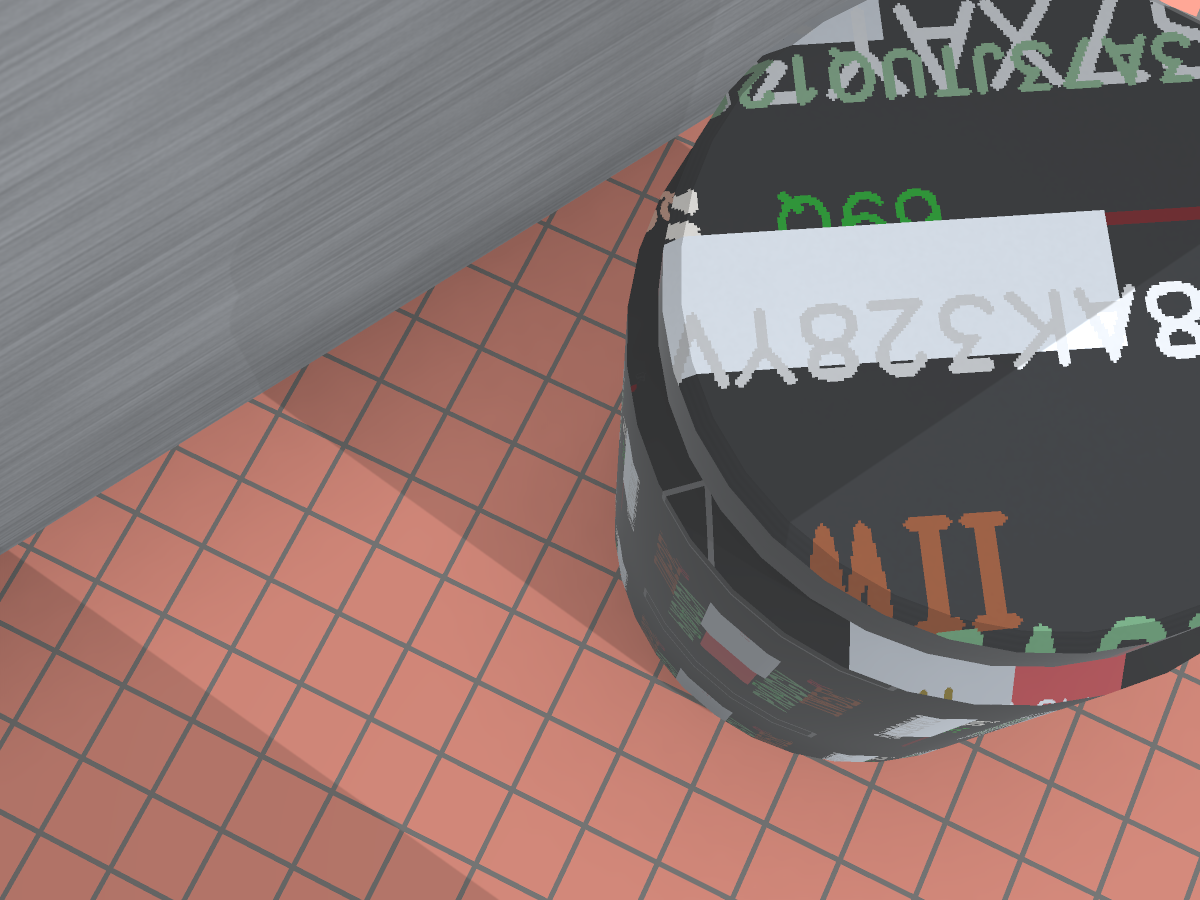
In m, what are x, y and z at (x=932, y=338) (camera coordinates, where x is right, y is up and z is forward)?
(0.037, 0.012, 0.163)

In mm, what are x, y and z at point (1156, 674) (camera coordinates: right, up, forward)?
(65, -26, 173)

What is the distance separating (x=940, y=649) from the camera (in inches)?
6.40

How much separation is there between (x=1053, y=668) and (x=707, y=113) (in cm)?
17.0

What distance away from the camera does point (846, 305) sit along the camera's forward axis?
164mm

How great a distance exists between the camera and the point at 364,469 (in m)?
0.291

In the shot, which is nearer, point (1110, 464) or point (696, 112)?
point (1110, 464)

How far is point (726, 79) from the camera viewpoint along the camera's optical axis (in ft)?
0.966

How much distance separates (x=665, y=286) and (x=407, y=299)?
0.455ft

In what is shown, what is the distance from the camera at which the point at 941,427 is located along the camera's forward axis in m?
0.160

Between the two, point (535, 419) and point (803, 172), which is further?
point (535, 419)

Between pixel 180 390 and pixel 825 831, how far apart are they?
0.466 ft

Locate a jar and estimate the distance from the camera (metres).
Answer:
[923,376], 0.162 metres

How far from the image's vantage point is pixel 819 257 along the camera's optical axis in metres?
0.165

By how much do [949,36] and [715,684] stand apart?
11.4 cm

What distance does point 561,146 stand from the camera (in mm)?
271

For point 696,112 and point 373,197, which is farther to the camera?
point 696,112

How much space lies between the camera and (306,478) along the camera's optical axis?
290mm
